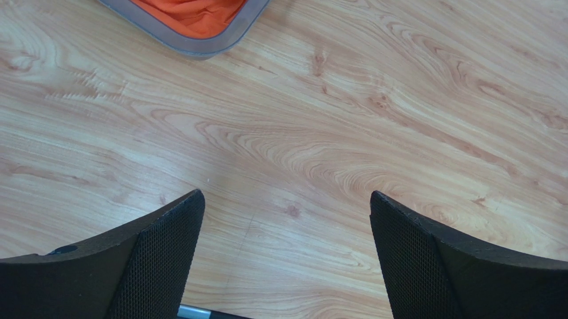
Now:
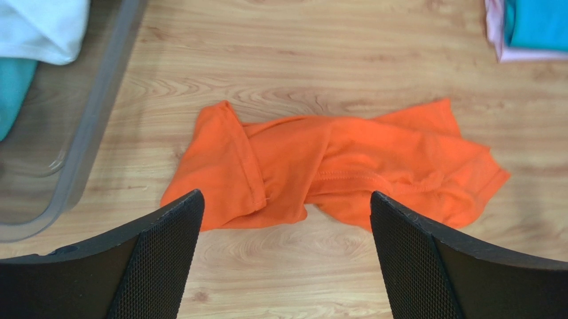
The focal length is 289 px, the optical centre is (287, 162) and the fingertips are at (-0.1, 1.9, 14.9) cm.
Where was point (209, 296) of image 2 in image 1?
[301, 214]
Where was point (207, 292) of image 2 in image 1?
[300, 209]
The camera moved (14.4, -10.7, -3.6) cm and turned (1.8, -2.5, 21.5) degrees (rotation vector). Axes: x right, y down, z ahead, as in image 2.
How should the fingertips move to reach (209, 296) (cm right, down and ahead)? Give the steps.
Match in image 1: (301, 214)
Lens distortion: small
Corrected for the turn = (301, 214) rotated by (-1.8, 2.5, -21.5) degrees = (333, 212)
Shift in x = 333 - 209 = 124 px
Pixels from centre = 333 - 287 = 46 px
Depth = (focal length * move right - pixels from centre * move ahead) / shift = (289 * 14.4 - 46 * (-3.6)) / 124 = (4161.6 - (-165.6)) / 124 = 4327.2 / 124 = 34.9 cm
Right of the camera: about -9.5 cm
Down from the camera: about 16.4 cm
From the fingertips = (right, down, depth) - fingertips = (-9.5, 16.4, 34.9) - (-0.1, 1.9, 14.9) = (-9.4, 14.5, 20.0) cm
Would closing now pinch that exact spot? no
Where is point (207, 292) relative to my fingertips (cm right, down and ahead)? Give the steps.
Match in image 1: (300, 209)
Lens distortion: small
Corrected for the turn = (300, 209) rotated by (-1.8, 2.5, -21.5) degrees = (331, 208)
Shift in x = 331 - 207 = 124 px
Pixels from centre = 331 - 287 = 44 px
Depth = (focal length * move right - pixels from centre * move ahead) / shift = (289 * 14.4 - 44 * (-3.6)) / 124 = (4161.6 - (-158.4)) / 124 = 4320 / 124 = 34.8 cm
Right of the camera: about -9.8 cm
Down from the camera: about 15.8 cm
From the fingertips = (right, down, depth) - fingertips = (-9.8, 15.8, 34.8) - (-0.1, 1.9, 14.9) = (-9.7, 13.9, 19.9) cm
Would closing now pinch that exact spot? no
